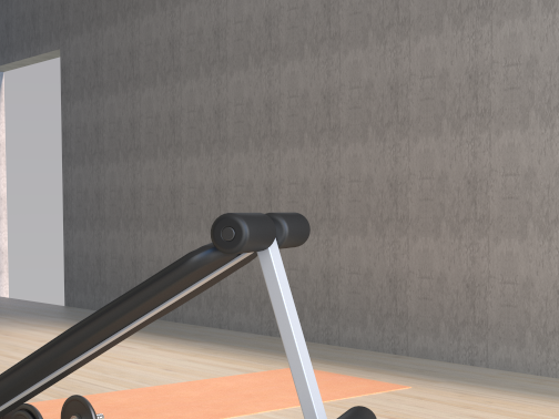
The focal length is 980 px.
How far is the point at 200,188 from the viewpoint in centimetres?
645

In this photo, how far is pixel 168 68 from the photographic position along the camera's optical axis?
6718 millimetres

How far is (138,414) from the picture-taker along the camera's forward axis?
359 centimetres

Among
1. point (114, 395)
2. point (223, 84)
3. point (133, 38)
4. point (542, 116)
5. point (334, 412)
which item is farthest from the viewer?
point (133, 38)

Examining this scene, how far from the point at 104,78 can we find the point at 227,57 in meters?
1.48

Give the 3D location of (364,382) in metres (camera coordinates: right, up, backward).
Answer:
(0.37, -0.76, -4.28)

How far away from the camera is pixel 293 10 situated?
5.76 metres

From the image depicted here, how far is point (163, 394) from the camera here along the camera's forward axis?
3994 millimetres

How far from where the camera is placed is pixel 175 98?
6.65 m

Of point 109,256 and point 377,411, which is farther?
point 109,256

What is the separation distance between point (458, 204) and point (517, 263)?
1.44 feet

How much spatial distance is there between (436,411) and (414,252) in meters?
1.50

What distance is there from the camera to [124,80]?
7134 millimetres

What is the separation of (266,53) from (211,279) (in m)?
3.86

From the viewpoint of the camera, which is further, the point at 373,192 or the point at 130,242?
the point at 130,242

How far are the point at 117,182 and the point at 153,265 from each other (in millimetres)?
760

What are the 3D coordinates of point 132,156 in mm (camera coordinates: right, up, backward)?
(-1057, 377, -7063)

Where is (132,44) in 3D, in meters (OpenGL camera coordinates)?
(-1.05, 1.17, -7.05)

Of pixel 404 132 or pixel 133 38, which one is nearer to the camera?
pixel 404 132

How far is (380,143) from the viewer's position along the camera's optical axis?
524 cm

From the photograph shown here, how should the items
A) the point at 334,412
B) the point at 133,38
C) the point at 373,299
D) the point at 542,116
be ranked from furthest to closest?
the point at 133,38 → the point at 373,299 → the point at 542,116 → the point at 334,412

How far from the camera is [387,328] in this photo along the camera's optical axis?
5201 mm

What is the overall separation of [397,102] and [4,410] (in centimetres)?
320
